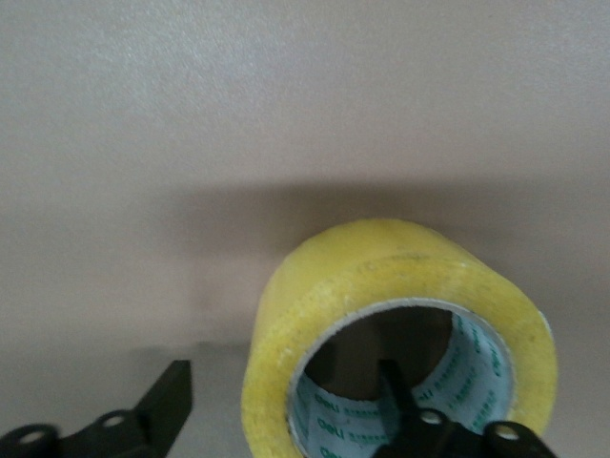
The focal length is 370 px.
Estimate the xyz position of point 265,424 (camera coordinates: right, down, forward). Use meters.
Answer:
(-0.014, 0.064, 0.123)

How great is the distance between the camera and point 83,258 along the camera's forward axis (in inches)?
5.99

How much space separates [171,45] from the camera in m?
0.134

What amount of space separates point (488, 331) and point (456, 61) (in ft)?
0.335

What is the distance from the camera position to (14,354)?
0.528 ft

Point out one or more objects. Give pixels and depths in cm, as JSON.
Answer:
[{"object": "tape", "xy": [380, 277], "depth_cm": 11.1}]

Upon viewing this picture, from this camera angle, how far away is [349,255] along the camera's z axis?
122 millimetres

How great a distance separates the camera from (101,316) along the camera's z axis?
0.159m

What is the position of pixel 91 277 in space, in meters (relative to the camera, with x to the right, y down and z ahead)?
(-0.091, 0.018, 0.154)

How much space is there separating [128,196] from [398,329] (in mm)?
132

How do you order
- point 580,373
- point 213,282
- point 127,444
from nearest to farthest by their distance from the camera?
point 127,444, point 213,282, point 580,373

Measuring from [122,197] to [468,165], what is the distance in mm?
142

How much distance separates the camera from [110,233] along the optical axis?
150 mm

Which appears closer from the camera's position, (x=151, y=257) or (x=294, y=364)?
(x=294, y=364)

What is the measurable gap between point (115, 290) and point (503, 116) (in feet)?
0.582

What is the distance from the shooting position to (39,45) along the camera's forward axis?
0.131 m

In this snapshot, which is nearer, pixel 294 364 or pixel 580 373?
pixel 294 364

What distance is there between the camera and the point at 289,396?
4.76 inches
